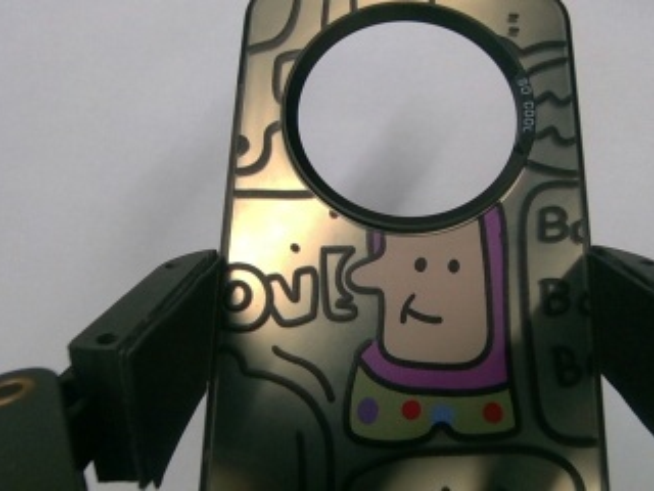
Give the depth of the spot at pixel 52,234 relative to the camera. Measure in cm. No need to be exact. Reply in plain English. It's roughly 19 cm from the lens.
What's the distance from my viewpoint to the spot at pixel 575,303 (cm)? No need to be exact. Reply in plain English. Approximately 8 cm.
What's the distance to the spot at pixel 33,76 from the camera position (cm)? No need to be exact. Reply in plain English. 22 cm from the camera.
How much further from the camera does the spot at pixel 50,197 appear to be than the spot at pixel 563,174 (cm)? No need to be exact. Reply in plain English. It's 11 cm farther away.
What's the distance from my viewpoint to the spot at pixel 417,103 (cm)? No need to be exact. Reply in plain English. Its depth is about 20 cm.
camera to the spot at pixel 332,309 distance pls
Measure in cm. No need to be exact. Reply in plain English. 8 cm, roughly.
